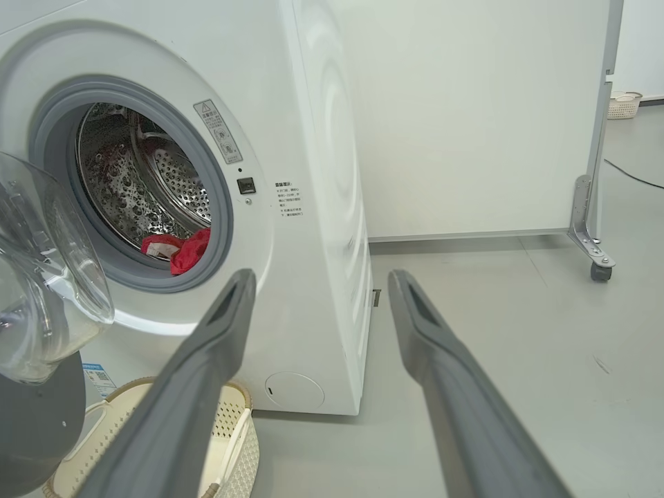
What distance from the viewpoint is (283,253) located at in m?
0.47

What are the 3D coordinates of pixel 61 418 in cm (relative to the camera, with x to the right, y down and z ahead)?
(-29.5, 18.5, 33.4)

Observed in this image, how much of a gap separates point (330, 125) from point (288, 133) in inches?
6.07

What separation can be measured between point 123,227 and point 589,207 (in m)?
1.17

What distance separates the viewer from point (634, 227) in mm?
1142

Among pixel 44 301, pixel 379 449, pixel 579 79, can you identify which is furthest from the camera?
pixel 579 79

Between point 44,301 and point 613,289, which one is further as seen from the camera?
point 613,289

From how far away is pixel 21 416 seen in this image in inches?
10.51

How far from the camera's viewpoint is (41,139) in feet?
1.54

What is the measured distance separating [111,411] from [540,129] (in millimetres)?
1143

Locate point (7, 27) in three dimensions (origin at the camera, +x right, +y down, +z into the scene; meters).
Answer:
(-0.395, -0.273, 0.389)

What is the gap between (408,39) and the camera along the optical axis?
858 mm

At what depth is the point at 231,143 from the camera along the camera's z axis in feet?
1.40

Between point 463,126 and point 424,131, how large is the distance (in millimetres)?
98

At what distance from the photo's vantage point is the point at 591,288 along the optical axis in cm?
89.6

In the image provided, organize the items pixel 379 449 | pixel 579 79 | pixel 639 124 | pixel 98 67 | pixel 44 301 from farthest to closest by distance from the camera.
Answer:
pixel 639 124
pixel 579 79
pixel 379 449
pixel 98 67
pixel 44 301

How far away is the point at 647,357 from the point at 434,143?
672 mm

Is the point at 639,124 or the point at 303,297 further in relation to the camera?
the point at 639,124

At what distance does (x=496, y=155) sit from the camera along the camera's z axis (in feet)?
3.14

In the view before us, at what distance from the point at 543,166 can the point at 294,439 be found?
918mm

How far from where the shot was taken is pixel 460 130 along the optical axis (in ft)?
3.08

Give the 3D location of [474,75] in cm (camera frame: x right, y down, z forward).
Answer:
(34.2, -41.8, 87.3)
